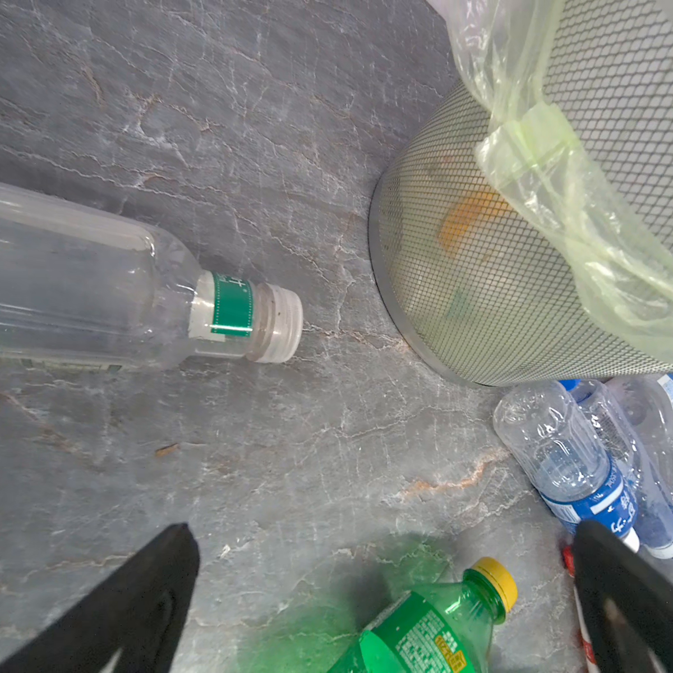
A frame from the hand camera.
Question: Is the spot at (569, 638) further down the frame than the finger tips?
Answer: Yes

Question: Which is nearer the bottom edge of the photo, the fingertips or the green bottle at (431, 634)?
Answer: The green bottle at (431, 634)

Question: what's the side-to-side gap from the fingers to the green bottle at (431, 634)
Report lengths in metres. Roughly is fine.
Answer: Right 0.03m

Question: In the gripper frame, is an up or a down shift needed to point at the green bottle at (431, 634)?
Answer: Down

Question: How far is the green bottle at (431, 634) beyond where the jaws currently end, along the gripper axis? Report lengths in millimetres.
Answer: 48mm

